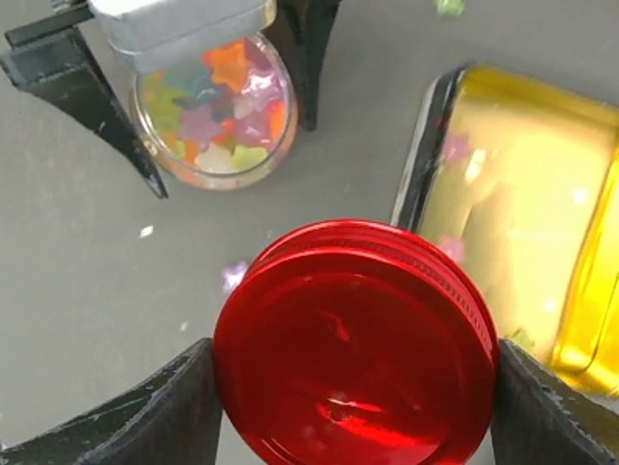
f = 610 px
Q: Let me know the depth of the tin at (560, 220).
A: 0.397 m
Q: Which is farther from the spot the photo was taken from, the surface at (163, 203) or the jar at (212, 104)?
A: the surface at (163, 203)
Q: Looking at this photo, what's the depth of the surface at (64, 394)?
A: 0.378 m
Q: Depth to the red round lid at (356, 357), please.
A: 0.129 m
Q: How much distance separates the camera from the surface at (528, 299)?
A: 0.400 m
Q: So how far away from us is the surface at (305, 385) in this picture?
A: 0.133 m
Q: Now determine: the surface at (536, 161) or the surface at (613, 437), which is farther from the camera?
A: the surface at (536, 161)
Q: how far between the surface at (64, 394) and the red round lid at (356, 357)
A: 0.304 m
